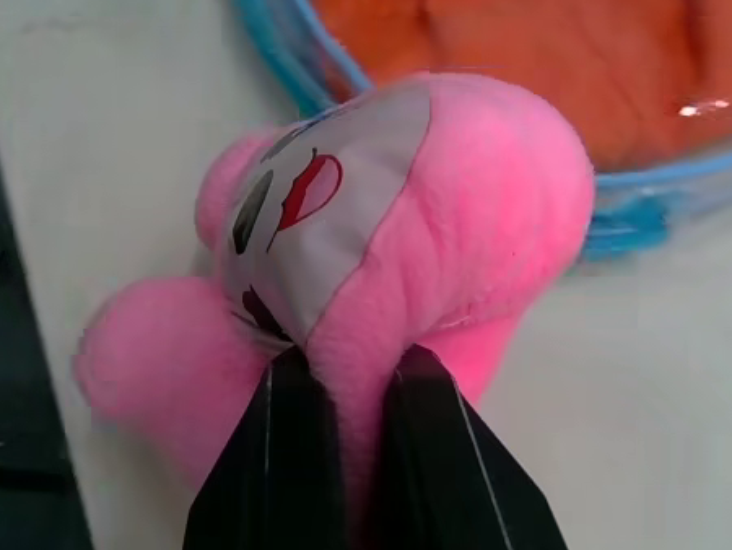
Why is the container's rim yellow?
It's not yellow, the rim is blue.

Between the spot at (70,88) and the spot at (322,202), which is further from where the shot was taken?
the spot at (70,88)

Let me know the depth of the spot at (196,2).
24.2 centimetres

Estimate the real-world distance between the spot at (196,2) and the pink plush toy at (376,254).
20.3 centimetres

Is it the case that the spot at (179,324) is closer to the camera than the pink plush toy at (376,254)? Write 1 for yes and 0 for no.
0

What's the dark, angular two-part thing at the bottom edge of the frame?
The gripper's jaws

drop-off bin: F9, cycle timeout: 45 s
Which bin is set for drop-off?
The drop-off bin is F9.

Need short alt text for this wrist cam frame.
Gripper pinching a soft toy near a container

